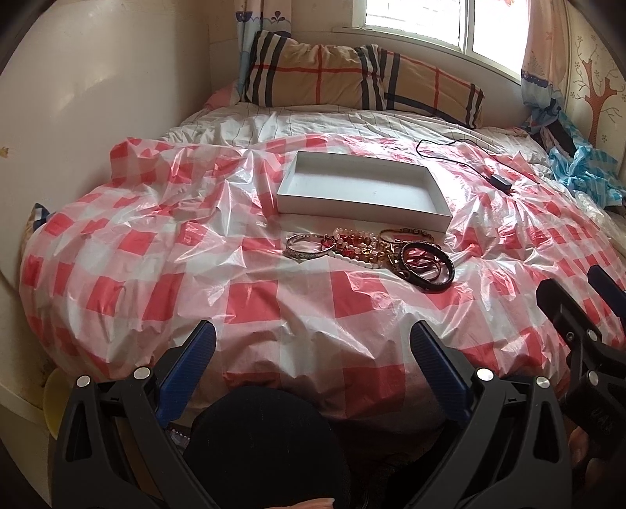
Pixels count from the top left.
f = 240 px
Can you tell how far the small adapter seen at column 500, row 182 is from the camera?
51.2cm
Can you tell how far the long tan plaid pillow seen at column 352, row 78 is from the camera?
84.4cm
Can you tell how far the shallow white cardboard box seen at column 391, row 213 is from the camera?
36.0cm
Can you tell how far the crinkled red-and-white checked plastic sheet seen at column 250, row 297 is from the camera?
24.6cm
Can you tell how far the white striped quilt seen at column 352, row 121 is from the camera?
83.0cm
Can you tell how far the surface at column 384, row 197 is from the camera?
43.1cm
